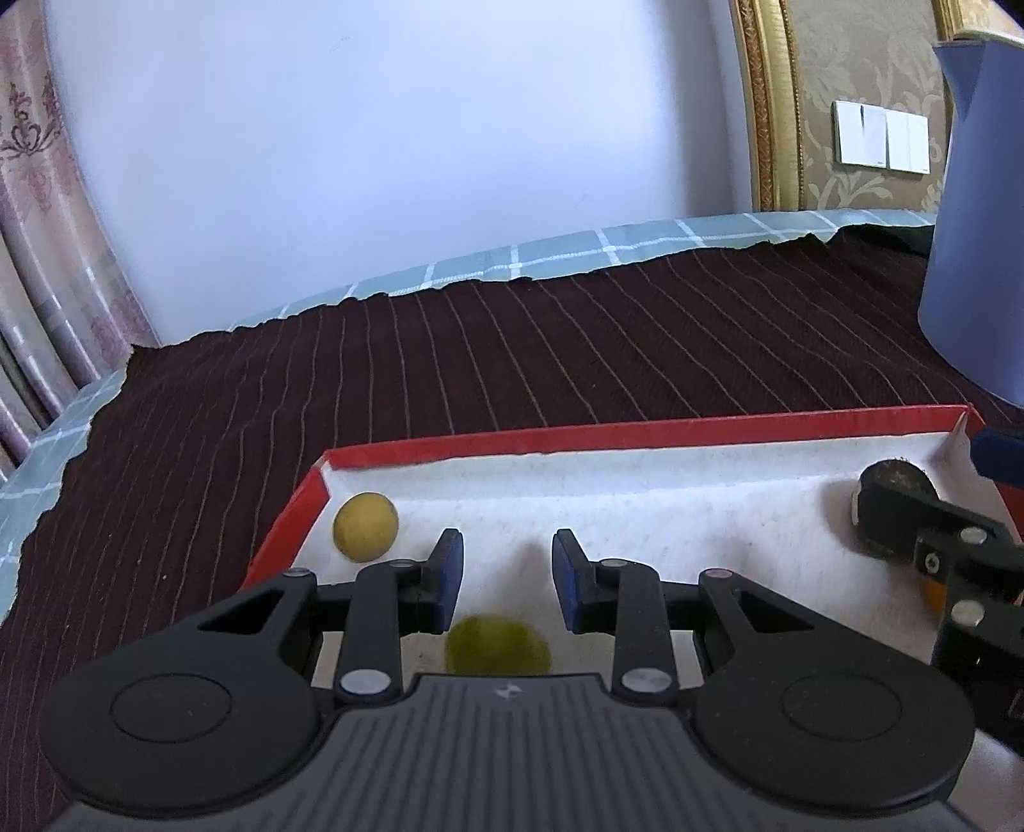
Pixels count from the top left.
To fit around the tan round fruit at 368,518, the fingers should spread 2.7 centimetres.
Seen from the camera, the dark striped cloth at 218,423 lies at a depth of 33.2 centimetres.
